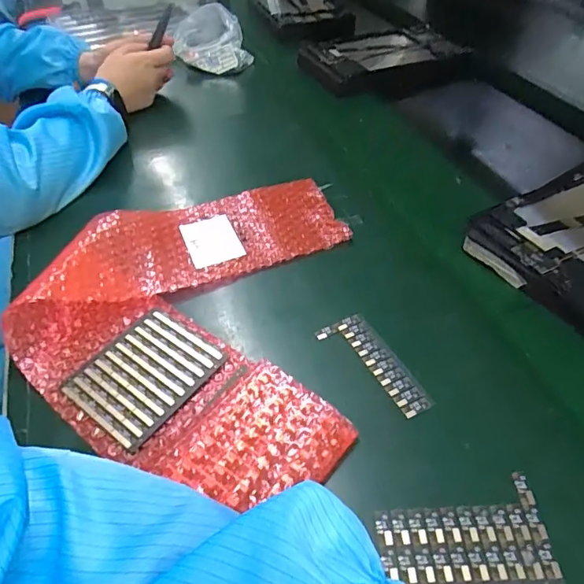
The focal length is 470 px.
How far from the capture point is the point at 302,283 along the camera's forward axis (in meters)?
0.424

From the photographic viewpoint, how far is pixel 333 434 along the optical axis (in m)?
0.318

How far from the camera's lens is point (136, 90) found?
2.042 ft

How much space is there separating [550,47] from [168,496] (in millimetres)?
1319

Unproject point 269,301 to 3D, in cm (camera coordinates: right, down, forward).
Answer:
(-2.0, 0.8, 41.1)

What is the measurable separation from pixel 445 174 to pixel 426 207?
0.245ft

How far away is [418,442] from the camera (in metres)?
0.321

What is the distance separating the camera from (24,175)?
0.465 meters

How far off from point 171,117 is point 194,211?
0.821 feet

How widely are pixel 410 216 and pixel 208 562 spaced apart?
390 millimetres

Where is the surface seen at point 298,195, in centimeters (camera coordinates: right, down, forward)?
(0.7, -10.4, 50.8)

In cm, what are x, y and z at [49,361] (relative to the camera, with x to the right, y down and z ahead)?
(-19.2, 5.5, 37.4)

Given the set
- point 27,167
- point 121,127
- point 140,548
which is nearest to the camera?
point 140,548

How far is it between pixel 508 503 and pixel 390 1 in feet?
4.922

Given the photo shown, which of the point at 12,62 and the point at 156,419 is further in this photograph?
the point at 12,62

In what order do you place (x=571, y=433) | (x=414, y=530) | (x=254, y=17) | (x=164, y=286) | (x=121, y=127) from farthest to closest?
(x=254, y=17)
(x=121, y=127)
(x=164, y=286)
(x=571, y=433)
(x=414, y=530)

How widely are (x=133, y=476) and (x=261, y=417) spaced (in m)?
0.099

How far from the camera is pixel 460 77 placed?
743mm

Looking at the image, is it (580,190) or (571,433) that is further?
(580,190)

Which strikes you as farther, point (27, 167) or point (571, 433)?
point (27, 167)

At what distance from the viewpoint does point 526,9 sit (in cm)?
117.6

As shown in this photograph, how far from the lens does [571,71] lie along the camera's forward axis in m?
1.086

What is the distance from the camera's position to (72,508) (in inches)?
8.79
